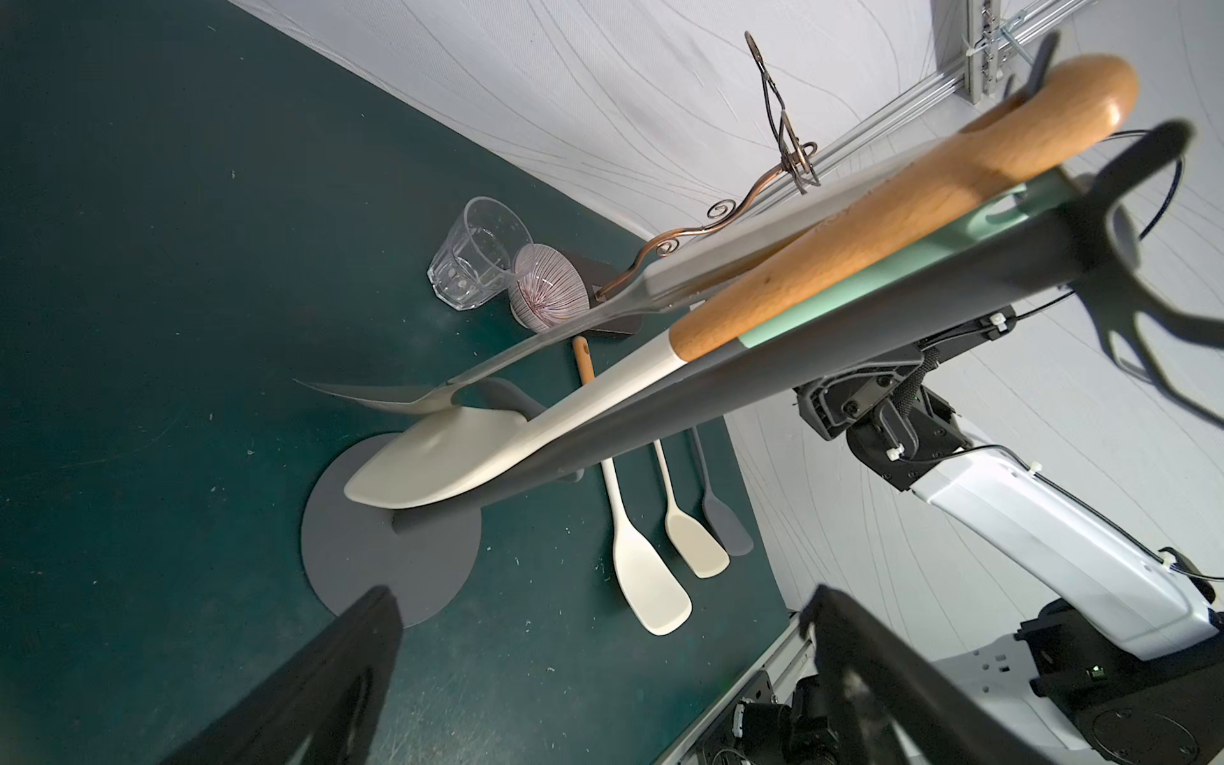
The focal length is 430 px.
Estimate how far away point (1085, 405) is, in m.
0.58
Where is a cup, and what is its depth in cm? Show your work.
Position in the image: (469, 272)
Edge pixels: (452, 307), (509, 209)
Size in the image = √((509 - 452)² + (307 - 209)²) = 113 px
Actual size ≈ 11.2 cm
Distance from the camera = focal length · actual size / size in the image = 430 · 11.2 / 113 = 42.6 cm
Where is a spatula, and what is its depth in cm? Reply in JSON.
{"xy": [660, 604], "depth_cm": 47.0}
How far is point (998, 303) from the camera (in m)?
0.12
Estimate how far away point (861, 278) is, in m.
0.13
